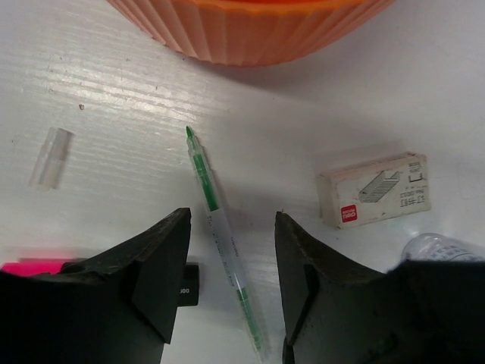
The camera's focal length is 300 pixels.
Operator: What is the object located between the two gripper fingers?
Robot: It is a slender, pen-like object with a translucent body and a green tip.
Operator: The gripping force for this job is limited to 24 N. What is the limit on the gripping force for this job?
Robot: The gripping force is limited to 24 N.
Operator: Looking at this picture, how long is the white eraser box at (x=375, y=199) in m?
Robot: Approximately 0.056 m.
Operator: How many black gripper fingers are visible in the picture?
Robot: Two gripper fingers.
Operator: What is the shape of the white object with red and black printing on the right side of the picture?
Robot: It is a rectangular block.
